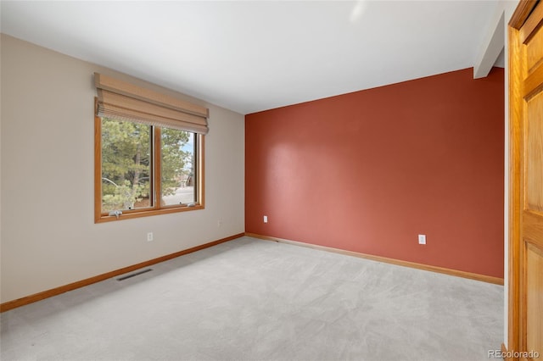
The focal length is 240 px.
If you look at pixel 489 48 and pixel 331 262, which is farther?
pixel 331 262

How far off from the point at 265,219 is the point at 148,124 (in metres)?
2.46

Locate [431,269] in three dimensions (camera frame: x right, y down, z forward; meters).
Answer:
(1.93, 1.07, 2.88)

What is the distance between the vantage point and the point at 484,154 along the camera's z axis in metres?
2.62

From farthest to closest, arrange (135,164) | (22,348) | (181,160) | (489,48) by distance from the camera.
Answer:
(181,160) > (135,164) > (489,48) > (22,348)

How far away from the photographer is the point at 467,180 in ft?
8.87

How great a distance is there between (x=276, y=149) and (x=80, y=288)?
3198 millimetres

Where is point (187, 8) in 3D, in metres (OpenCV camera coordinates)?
(-0.62, -1.27, 1.76)

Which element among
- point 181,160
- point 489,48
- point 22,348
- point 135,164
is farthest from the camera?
point 181,160

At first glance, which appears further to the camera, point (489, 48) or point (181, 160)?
point (181, 160)

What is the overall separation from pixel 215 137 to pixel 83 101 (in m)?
1.86

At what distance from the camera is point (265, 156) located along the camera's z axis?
14.4 ft

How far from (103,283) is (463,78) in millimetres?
4575

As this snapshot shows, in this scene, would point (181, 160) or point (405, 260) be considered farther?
point (181, 160)

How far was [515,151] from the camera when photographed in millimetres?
1345

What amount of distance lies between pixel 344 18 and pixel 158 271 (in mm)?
3226

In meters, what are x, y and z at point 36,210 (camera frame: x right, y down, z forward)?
(-2.17, 0.28, 2.21)

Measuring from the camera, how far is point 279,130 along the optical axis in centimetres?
422

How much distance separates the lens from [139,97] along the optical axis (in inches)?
114

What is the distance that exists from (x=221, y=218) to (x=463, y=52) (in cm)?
383

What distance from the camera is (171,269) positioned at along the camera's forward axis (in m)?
2.97

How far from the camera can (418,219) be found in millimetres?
2984

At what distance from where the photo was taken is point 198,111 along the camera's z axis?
3.63 metres
